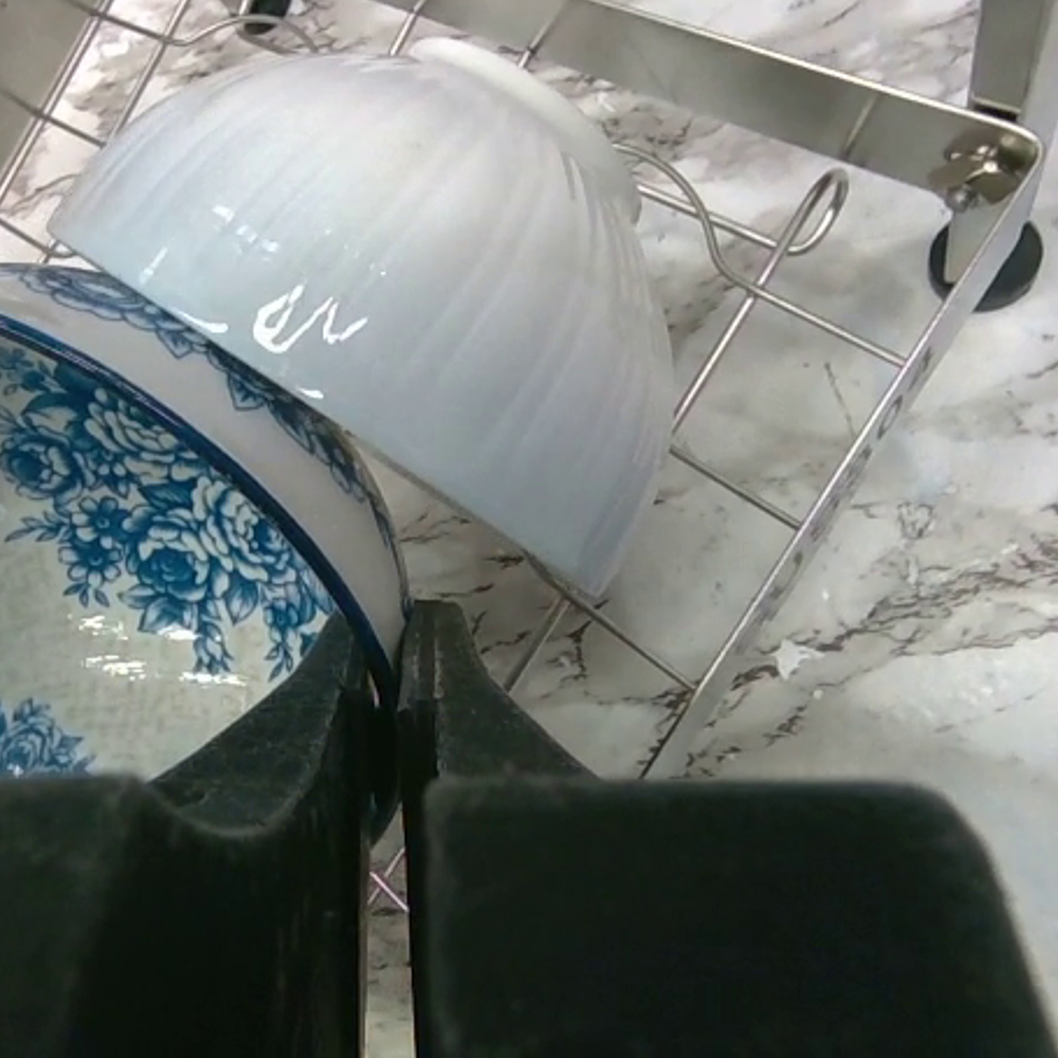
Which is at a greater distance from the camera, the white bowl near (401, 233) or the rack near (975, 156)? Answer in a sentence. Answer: Between the white bowl near (401, 233) and the rack near (975, 156), the greater distance from the camera belongs to the rack.
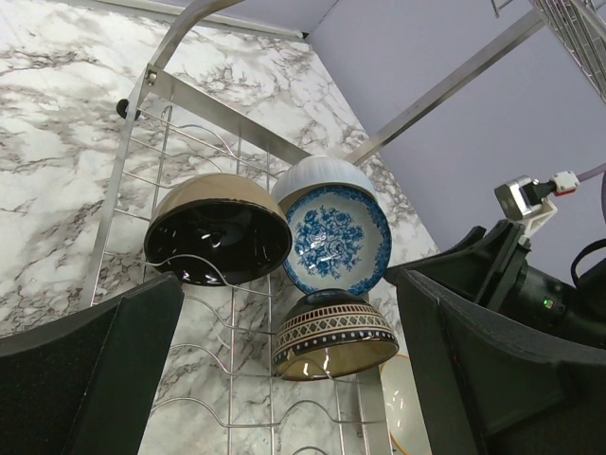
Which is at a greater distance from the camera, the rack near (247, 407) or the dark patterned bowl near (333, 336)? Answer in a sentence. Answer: Between the rack near (247, 407) and the dark patterned bowl near (333, 336), the greater distance from the camera belongs to the rack.
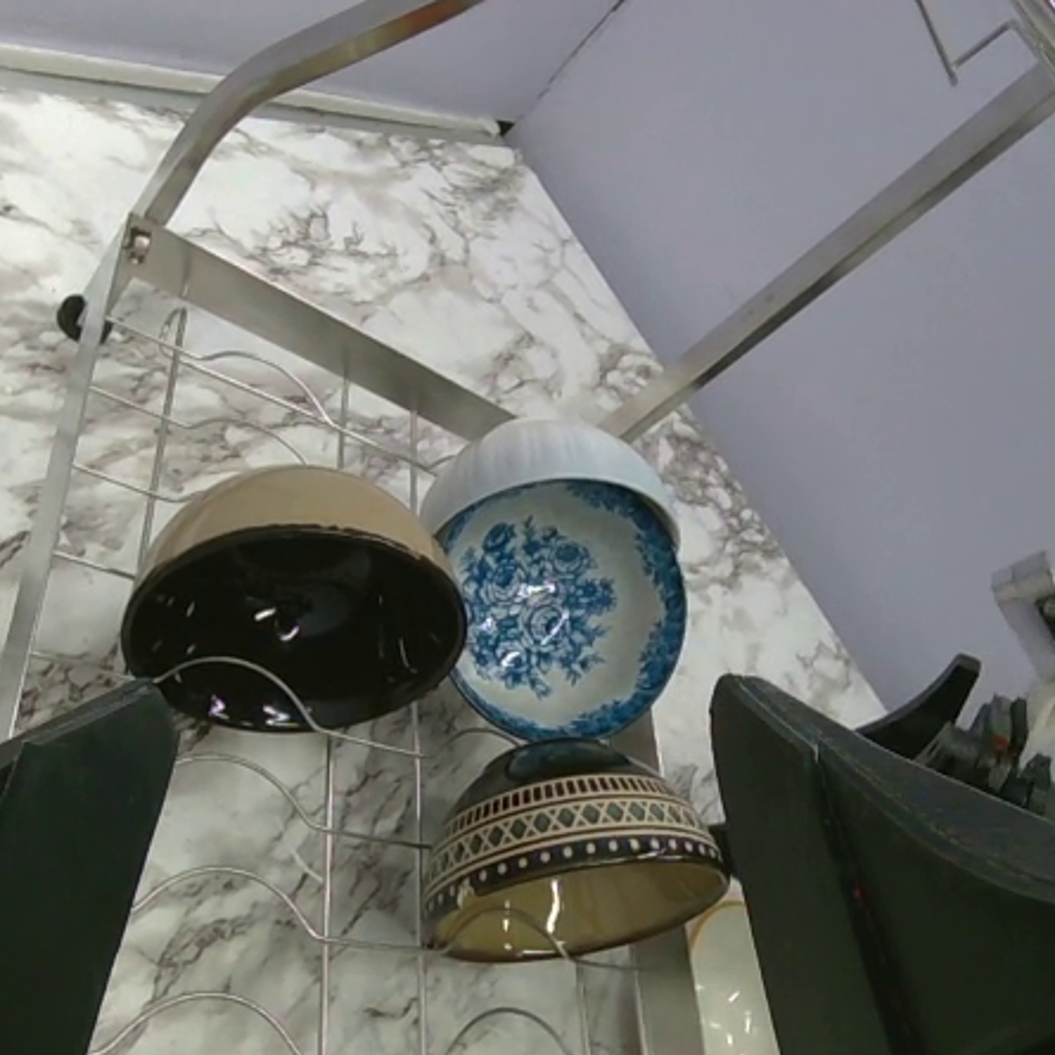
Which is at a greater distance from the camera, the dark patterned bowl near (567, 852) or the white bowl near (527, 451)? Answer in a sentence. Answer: Between the dark patterned bowl near (567, 852) and the white bowl near (527, 451), the greater distance from the camera belongs to the white bowl.
